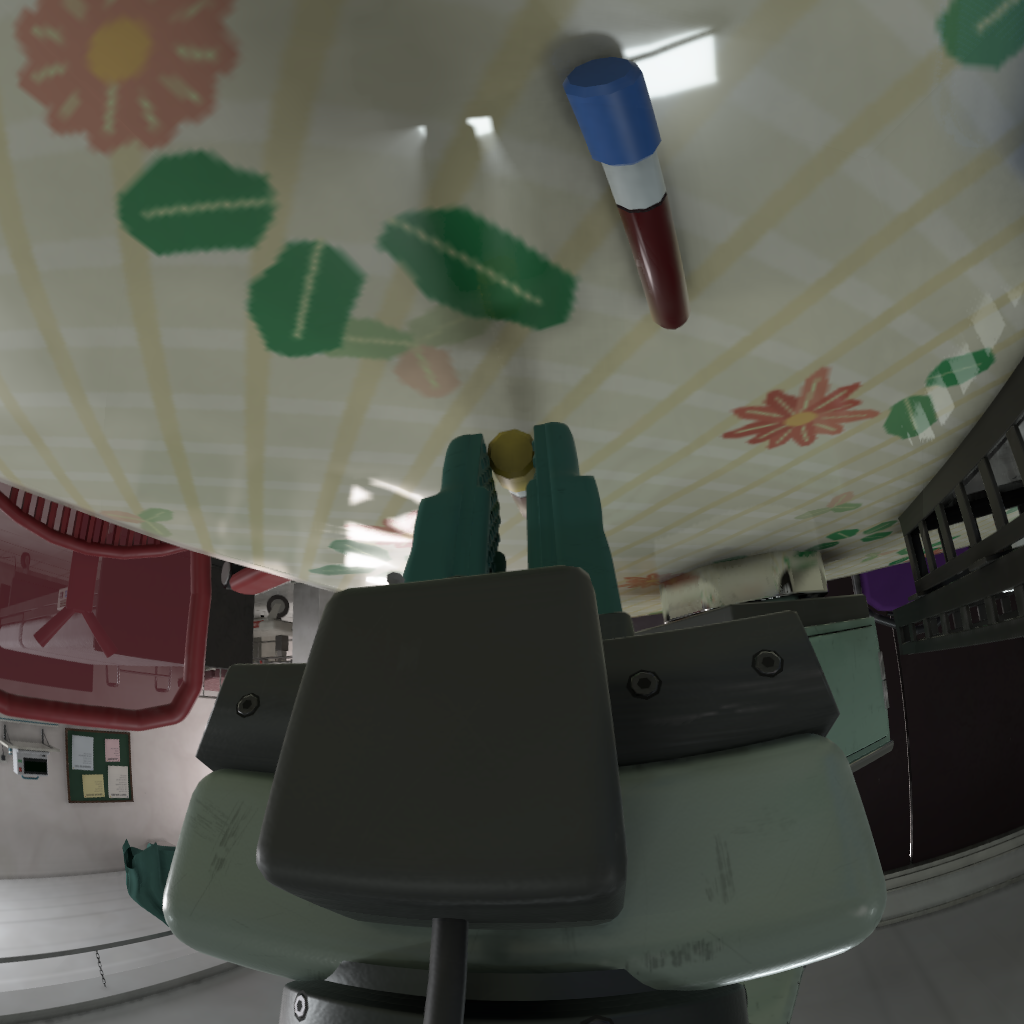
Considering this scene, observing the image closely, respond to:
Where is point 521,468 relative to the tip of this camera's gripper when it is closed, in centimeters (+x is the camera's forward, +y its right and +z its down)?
(-0.8, 0.2, 0.1)

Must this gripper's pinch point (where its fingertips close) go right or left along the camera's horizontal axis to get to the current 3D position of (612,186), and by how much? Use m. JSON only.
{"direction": "right", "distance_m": 0.020}

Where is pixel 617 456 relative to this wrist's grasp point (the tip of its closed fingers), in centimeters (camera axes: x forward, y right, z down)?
(9.1, 5.0, -1.3)

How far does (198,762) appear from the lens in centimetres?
406.0

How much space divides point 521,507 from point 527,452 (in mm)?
55

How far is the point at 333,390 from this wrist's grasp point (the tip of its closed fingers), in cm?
7.6

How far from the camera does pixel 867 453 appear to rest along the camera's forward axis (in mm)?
261

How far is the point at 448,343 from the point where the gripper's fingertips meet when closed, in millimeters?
46

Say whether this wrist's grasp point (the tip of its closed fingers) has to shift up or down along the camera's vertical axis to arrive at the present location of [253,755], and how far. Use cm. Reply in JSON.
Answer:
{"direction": "down", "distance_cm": 4.9}

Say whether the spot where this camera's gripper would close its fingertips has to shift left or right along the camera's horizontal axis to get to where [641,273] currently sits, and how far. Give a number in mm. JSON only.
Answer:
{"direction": "right", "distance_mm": 32}

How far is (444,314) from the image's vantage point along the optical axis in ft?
0.485

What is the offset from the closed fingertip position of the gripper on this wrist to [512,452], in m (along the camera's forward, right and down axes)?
(-0.006, -0.001, -0.004)

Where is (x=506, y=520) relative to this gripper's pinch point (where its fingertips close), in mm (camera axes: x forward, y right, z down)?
(167, -4, 19)

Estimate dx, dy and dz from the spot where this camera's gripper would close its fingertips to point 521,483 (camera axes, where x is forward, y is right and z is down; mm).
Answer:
(1, 2, 5)

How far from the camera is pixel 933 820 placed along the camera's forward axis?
5.268 feet

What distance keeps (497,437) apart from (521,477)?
0.046ft

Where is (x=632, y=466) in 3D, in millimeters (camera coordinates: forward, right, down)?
(261, 61, -23)

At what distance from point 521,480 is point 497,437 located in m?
0.015

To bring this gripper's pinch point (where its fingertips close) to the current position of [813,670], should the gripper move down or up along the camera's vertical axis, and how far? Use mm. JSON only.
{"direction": "down", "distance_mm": 35}

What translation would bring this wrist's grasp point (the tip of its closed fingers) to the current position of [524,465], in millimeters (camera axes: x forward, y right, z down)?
(-8, 3, 0)
